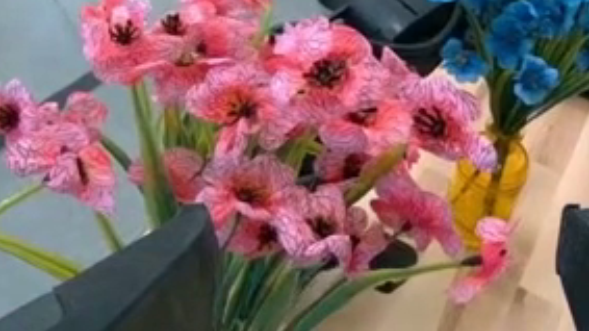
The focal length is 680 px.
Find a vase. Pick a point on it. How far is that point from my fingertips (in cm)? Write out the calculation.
Where the fingertips would meet: pixel (394, 234), depth ≈ 11.0 cm
Vase: pixel (481, 194), depth ≈ 62.1 cm
Ahead = object depth - fingertip depth = 62.1 - 11.0 = 51.1 cm
Right of the fingertips ≈ 12.8 cm
Down from the fingertips ≈ 5.3 cm
Straight-line distance = sqrt(ahead^2 + right^2 + down^2) = sqrt(51.1^2 + 12.8^2 + 5.3^2) = 52.9 cm
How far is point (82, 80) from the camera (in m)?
2.08
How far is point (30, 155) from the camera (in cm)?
19.2
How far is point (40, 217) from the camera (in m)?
1.66
